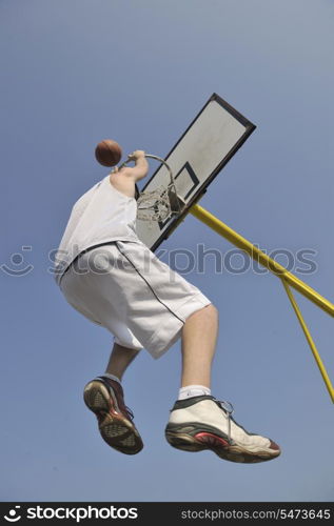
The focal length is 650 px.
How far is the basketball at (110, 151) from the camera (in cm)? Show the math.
Opposite edges: (108, 139), (108, 167)
Actual span ≈ 23.4 cm
Apparent span = 167 - 139 = 28 px
Distance = focal length · actual span / apparent span = 650 · 23.4 / 28 = 543.2 cm
